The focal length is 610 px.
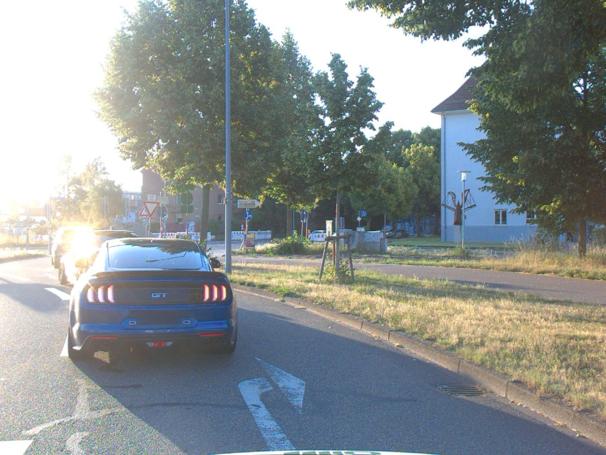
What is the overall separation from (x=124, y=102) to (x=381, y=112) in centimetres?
1057

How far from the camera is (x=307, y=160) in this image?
1609cm

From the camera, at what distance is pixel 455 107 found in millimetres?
56009

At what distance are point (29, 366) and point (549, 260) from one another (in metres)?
18.1

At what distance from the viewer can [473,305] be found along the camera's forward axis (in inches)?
479

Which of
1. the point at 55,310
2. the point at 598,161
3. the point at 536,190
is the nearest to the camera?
the point at 55,310

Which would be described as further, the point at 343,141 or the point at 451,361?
the point at 343,141

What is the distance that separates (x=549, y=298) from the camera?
13.4 m

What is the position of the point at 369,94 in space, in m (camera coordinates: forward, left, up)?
(16.15, -1.75, 3.35)

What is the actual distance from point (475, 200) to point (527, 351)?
5016 centimetres

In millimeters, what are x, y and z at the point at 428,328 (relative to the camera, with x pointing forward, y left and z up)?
(9086, -1863, -1428)

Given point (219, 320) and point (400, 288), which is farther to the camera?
point (400, 288)

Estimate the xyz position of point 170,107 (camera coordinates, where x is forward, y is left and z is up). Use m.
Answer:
(21.83, 4.75, 4.07)

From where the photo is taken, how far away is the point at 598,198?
19326 millimetres

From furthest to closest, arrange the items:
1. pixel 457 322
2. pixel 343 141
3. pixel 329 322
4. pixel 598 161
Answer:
pixel 598 161
pixel 343 141
pixel 329 322
pixel 457 322

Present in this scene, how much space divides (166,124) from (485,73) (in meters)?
14.3

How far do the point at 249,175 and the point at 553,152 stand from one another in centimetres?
1016

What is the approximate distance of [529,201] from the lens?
65.3ft

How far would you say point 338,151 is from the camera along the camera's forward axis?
15.5 m

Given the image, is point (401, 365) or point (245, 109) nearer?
point (401, 365)

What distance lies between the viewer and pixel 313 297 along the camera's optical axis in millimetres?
13149

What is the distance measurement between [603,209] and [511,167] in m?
3.05

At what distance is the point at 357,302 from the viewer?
1219cm
